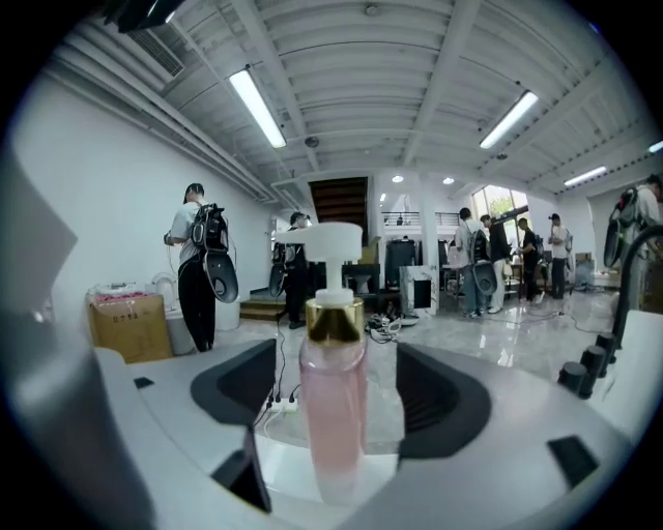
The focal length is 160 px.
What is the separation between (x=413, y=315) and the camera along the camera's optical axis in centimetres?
215.5

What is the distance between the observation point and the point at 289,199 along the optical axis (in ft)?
12.10

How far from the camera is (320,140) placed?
2181 millimetres

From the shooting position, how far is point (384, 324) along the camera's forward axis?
1.80m

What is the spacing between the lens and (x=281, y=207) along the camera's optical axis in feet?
14.00

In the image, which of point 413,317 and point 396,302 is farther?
point 396,302

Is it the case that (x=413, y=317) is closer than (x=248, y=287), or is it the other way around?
(x=413, y=317)

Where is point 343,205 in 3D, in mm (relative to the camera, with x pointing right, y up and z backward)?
(221, 1534, -3850)

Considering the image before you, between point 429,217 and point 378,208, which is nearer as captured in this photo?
point 429,217

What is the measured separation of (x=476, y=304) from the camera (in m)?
1.94

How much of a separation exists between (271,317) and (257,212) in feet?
8.39

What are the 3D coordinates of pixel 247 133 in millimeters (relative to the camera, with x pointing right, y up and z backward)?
(-1342, 2031, -1787)

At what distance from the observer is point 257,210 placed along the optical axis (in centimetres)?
349.5

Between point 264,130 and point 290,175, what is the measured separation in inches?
56.76

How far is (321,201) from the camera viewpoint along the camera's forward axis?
3707mm

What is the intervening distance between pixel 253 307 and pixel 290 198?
8.842 ft

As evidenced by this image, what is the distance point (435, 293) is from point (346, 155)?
112.44 inches
